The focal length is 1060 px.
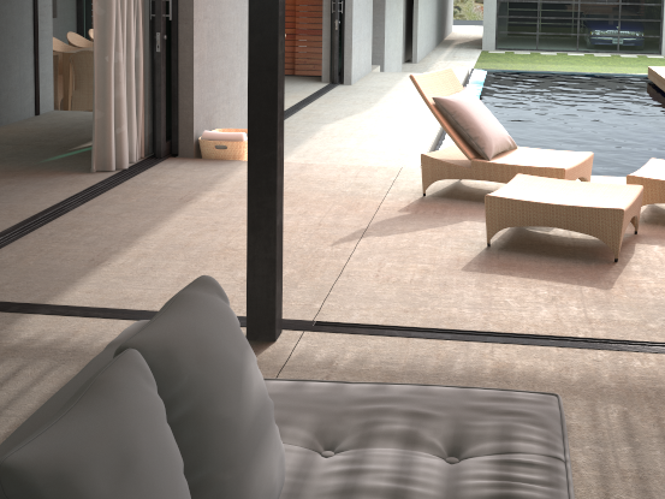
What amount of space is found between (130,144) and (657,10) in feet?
88.6

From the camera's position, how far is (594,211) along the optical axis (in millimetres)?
5684

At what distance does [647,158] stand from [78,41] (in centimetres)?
795

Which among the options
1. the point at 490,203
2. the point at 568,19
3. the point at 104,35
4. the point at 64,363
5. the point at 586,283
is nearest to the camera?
the point at 64,363

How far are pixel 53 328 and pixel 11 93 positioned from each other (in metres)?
6.01

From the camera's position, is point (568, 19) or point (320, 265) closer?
point (320, 265)

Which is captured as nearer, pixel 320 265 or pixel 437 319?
pixel 437 319

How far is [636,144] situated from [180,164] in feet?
17.7

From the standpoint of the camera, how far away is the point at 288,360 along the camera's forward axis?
168 inches

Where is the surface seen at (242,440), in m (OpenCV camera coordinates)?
(-0.17, 0.36, 2.10)

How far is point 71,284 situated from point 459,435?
3039 mm

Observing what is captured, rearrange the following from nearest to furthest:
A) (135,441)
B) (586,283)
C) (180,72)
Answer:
(135,441)
(586,283)
(180,72)

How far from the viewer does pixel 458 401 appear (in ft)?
9.35

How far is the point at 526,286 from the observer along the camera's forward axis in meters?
5.28

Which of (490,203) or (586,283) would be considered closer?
(586,283)

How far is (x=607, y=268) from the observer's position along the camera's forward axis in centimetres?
559

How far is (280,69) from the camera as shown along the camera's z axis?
4.21 metres

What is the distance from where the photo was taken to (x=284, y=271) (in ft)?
18.1

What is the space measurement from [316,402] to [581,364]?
1.69 meters

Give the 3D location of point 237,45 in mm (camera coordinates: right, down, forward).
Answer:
(-872, -1857, 9595)

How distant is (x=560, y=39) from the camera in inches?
1274

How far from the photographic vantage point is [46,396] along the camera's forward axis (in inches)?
154

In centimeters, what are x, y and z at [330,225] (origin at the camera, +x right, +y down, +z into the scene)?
(-1, -15, 644)
